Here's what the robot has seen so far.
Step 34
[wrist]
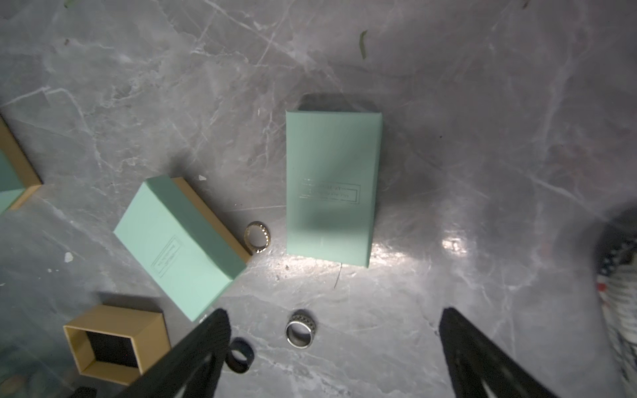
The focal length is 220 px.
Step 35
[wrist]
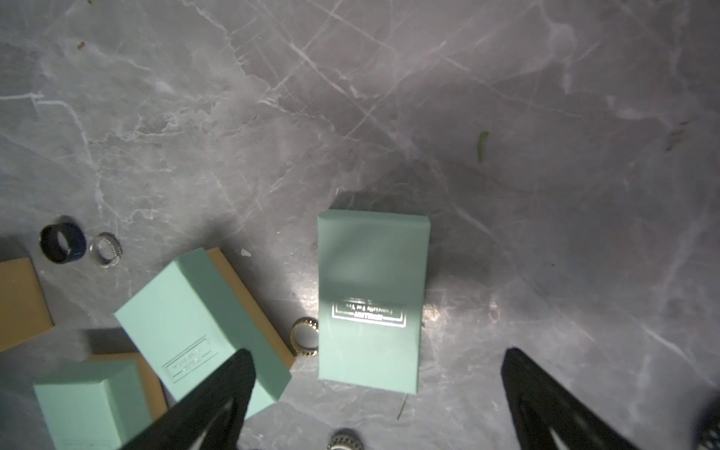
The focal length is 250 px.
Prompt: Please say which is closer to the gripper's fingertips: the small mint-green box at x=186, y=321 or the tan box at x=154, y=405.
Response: The small mint-green box

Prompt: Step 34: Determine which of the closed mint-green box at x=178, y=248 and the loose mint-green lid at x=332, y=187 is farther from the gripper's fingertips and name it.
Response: The closed mint-green box

